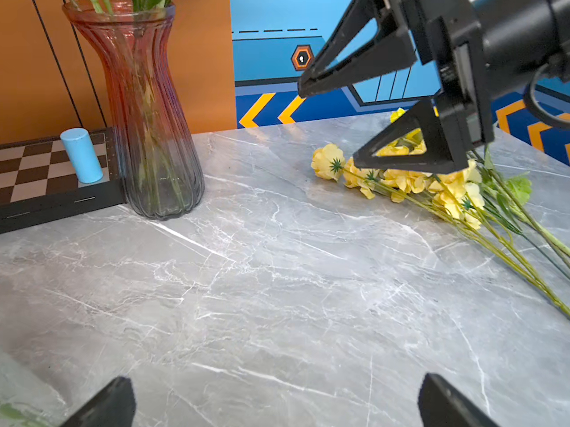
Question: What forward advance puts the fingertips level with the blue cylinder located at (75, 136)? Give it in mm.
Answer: 295

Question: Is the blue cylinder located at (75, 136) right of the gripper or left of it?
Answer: left

